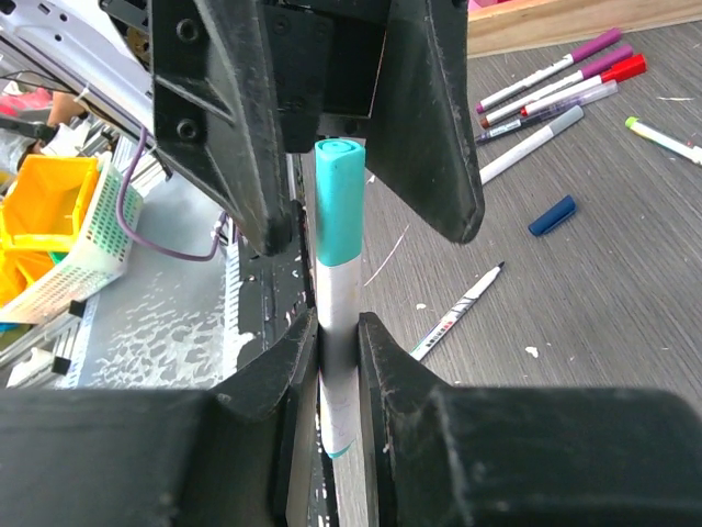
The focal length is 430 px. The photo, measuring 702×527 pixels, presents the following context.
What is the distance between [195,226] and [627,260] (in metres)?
0.609

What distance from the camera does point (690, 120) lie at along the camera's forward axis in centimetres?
33.5

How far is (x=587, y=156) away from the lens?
1.219 feet

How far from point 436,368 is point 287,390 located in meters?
0.303

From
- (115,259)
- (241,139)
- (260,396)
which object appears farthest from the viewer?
(115,259)

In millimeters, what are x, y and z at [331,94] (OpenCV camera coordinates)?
(-5, -68, 168)

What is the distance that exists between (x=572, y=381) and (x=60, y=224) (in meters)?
0.870

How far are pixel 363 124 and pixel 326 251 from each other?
3.32 inches

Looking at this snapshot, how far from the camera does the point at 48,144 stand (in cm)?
132.1

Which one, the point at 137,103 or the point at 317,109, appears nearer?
the point at 317,109

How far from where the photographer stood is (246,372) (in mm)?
90

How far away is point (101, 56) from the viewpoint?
1.374 ft

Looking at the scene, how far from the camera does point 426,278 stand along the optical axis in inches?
16.13

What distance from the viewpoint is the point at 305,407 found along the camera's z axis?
0.088 metres

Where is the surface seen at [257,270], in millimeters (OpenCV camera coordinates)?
(-114, 3, 558)

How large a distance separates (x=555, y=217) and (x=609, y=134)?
94 mm

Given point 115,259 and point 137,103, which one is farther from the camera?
point 115,259

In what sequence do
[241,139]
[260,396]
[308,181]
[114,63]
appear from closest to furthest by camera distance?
[260,396], [241,139], [114,63], [308,181]

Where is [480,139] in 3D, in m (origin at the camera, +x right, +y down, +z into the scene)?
(0.139, -0.131, 0.439)

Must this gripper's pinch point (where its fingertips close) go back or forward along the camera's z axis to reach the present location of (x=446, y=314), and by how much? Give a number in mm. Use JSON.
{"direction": "forward", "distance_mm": 220}

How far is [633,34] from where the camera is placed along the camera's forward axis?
40.1cm

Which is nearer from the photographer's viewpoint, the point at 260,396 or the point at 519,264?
the point at 260,396

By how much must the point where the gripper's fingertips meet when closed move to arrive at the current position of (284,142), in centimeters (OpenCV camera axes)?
(-2.1, -6.7, 1.7)

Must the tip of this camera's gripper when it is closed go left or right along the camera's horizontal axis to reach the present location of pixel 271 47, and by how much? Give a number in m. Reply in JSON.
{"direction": "left", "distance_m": 0.023}

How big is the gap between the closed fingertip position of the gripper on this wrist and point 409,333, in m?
0.253

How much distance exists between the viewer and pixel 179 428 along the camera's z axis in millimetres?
33

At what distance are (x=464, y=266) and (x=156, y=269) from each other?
21.09 inches
